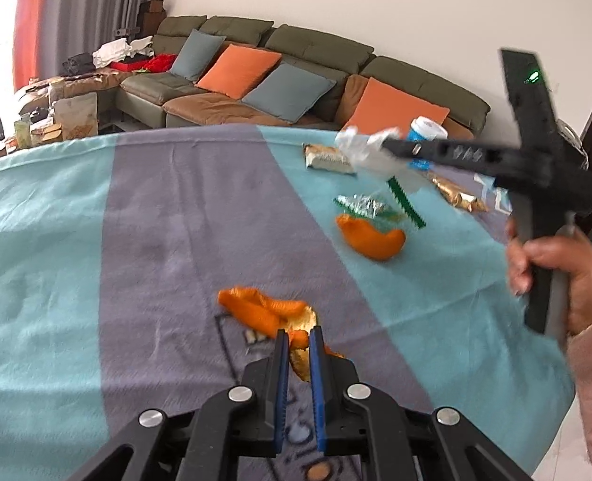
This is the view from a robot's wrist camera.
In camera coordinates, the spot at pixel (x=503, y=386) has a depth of 15.6 cm.
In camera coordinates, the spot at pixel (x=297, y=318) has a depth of 14.3 cm.
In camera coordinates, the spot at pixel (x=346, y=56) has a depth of 135.3 cm.
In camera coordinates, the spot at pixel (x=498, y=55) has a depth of 101.7 cm.
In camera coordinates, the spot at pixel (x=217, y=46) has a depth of 155.9 cm.
